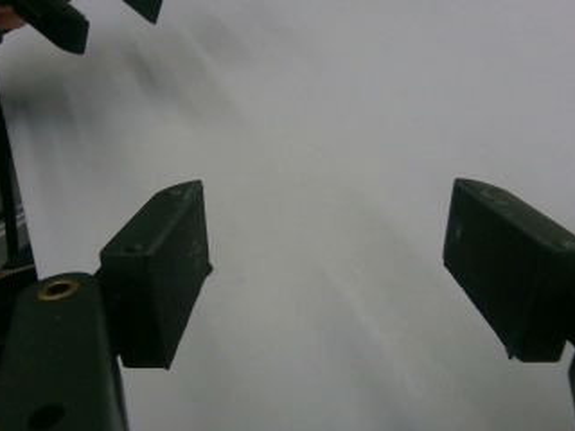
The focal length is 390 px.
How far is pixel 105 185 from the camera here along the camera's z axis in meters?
0.276

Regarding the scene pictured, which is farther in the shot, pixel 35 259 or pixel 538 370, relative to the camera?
pixel 35 259

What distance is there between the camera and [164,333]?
78 millimetres

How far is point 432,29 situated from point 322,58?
0.279 ft

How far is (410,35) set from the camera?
29.2 cm

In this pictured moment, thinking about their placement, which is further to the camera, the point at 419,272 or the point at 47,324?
the point at 419,272

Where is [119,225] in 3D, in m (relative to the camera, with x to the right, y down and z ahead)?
(-0.107, 0.006, 0.252)

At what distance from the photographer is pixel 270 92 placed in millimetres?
290

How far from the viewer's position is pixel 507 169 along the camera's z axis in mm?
210

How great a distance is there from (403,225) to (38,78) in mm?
373

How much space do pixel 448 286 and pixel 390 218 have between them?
47 mm

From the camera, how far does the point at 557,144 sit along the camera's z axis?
0.694 feet

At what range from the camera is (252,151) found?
0.858 feet

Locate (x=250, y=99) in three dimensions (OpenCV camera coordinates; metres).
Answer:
(-0.027, -0.086, 0.291)

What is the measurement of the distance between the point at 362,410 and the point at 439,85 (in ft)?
0.675

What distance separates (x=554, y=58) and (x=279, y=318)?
0.791 ft

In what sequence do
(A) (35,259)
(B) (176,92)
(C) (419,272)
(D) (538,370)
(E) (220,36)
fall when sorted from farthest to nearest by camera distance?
(E) (220,36) > (B) (176,92) > (A) (35,259) > (C) (419,272) > (D) (538,370)

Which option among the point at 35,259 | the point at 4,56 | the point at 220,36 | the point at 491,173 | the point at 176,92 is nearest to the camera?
the point at 491,173

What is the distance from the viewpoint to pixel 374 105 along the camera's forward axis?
0.259 m

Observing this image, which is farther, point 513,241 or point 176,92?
point 176,92

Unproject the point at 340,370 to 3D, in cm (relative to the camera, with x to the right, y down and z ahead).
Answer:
(2.4, 6.9, 17.3)

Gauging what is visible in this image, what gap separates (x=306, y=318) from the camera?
190 millimetres

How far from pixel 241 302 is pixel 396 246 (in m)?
0.085
